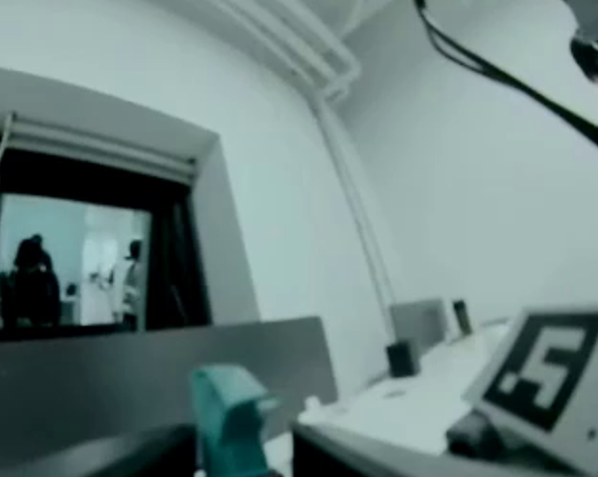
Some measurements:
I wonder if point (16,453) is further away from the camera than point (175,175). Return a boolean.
false
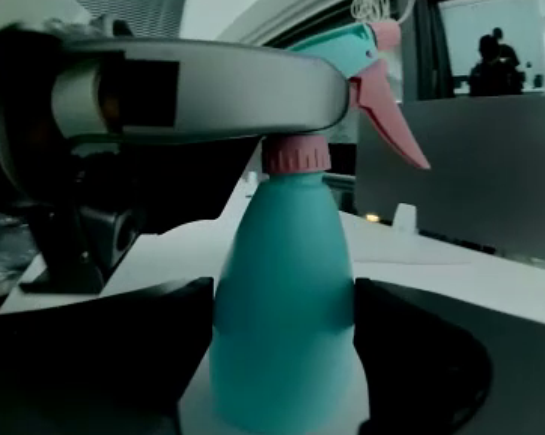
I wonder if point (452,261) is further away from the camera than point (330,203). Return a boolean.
true
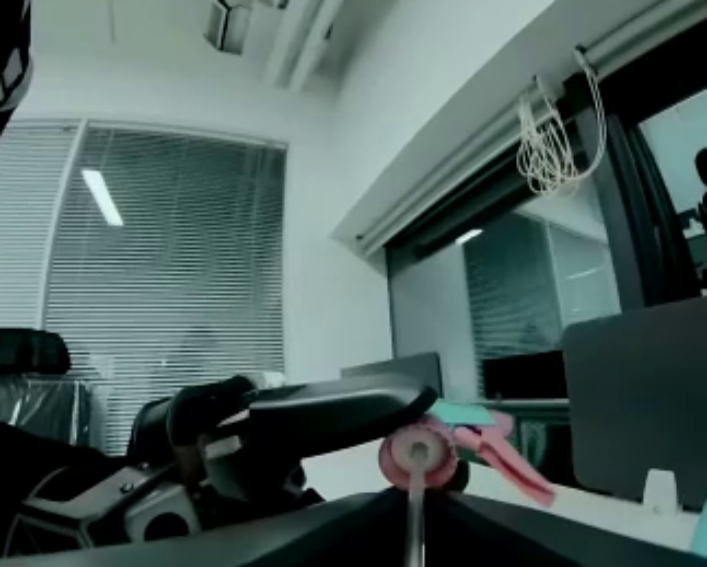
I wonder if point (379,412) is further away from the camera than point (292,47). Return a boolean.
false
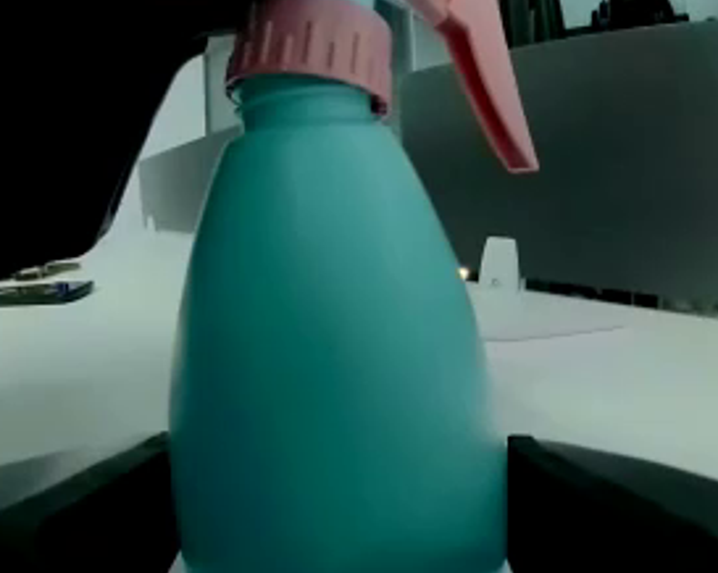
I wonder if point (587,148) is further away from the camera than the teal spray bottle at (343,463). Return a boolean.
true
